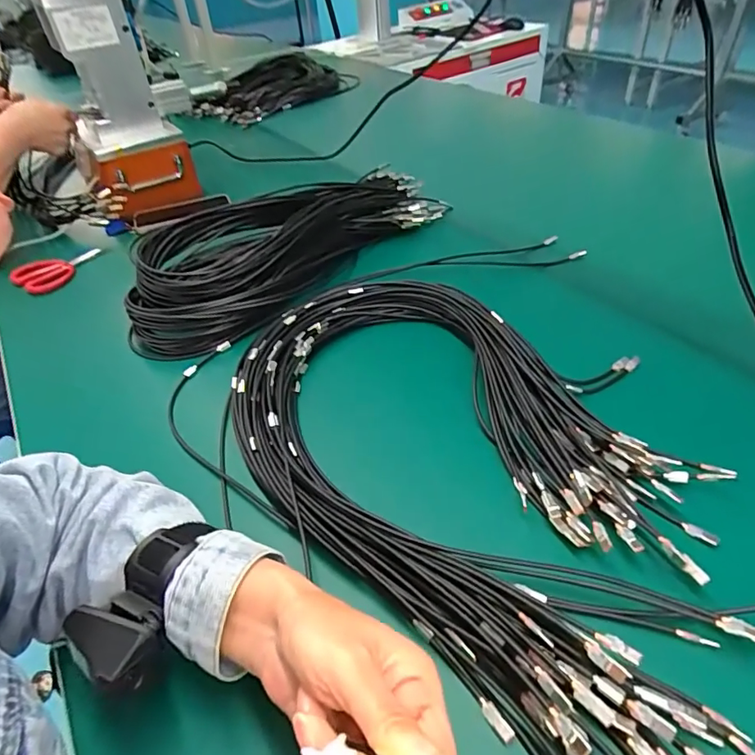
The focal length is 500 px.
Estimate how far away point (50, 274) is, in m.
0.75
